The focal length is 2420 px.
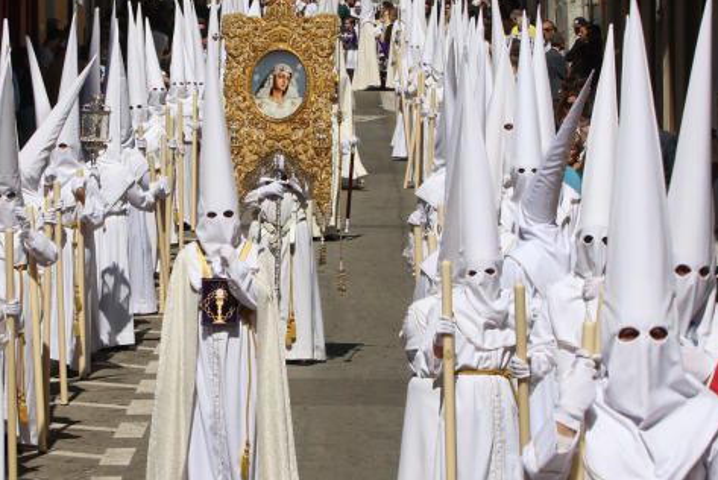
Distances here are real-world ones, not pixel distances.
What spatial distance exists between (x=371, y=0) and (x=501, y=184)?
40.3 m

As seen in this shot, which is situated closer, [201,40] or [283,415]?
[283,415]

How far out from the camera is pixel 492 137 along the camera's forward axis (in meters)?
16.9

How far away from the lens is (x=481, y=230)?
11.9m

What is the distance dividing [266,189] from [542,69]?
185 inches

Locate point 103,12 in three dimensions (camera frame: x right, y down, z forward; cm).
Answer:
(-591, -526, 5593)

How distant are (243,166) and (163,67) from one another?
16831mm

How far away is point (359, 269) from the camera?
86.1ft

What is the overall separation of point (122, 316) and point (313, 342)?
2.25 metres

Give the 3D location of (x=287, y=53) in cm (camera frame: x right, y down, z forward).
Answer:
(-70, -182, 2366)

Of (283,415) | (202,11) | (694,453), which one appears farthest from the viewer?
(202,11)

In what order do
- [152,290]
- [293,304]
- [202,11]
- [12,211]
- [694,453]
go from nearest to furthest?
[694,453], [12,211], [293,304], [152,290], [202,11]

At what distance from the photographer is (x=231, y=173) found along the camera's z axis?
14033 mm

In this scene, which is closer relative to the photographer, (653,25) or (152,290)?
(152,290)

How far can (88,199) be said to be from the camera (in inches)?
791

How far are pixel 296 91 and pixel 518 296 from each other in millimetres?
12414

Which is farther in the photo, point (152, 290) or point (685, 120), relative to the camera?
point (152, 290)

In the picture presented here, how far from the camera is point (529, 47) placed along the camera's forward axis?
1550 centimetres

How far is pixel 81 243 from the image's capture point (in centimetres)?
1986

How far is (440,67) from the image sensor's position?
3320 cm

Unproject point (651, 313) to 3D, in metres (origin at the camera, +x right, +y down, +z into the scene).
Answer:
(0.87, 0.22, 7.26)

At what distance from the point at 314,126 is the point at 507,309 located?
1068cm

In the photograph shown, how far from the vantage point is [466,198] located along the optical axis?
1200 cm
